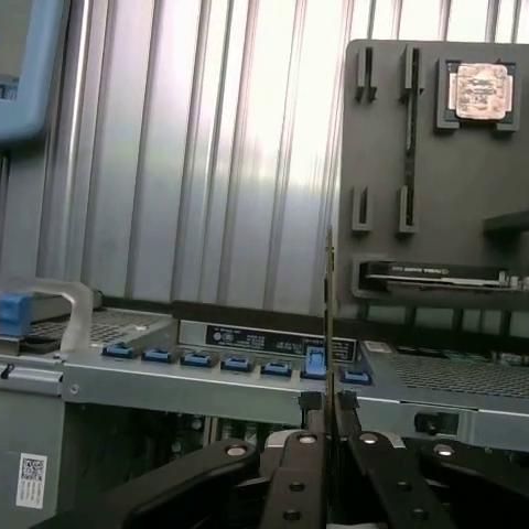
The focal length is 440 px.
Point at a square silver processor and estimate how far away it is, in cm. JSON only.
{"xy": [481, 85], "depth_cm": 33.3}
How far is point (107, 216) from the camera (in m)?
0.359
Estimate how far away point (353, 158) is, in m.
0.347
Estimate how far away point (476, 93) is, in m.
0.333
